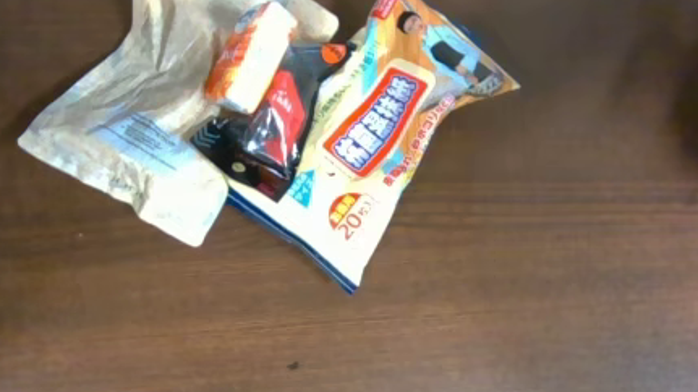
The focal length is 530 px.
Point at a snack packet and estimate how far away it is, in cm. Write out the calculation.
Pixel: (418, 72)
Endpoints: (287, 237), (455, 27)
Apparent span = √((455 − 287)² + (237 − 27)²) = 269 px
True span ≈ 19.9 cm
Distance from the camera = focal length × true span / apparent span = 530 × 19.9 / 269 = 39.2 cm
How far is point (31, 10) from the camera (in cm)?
42.6
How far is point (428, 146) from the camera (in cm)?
43.5
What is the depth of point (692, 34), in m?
0.472
